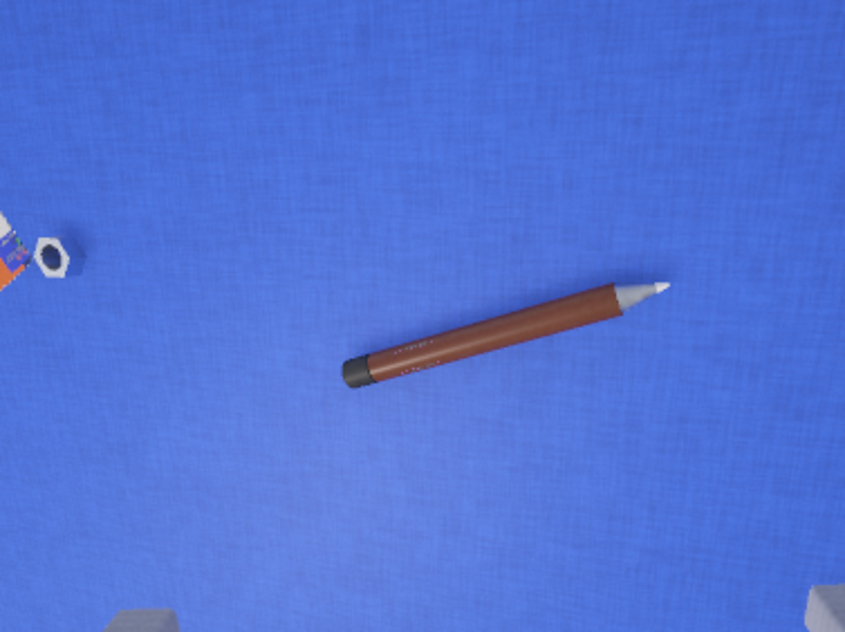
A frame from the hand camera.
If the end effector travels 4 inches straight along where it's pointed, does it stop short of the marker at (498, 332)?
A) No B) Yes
B
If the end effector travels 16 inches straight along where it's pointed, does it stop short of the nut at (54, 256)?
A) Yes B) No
B
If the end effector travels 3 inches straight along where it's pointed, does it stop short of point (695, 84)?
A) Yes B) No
A
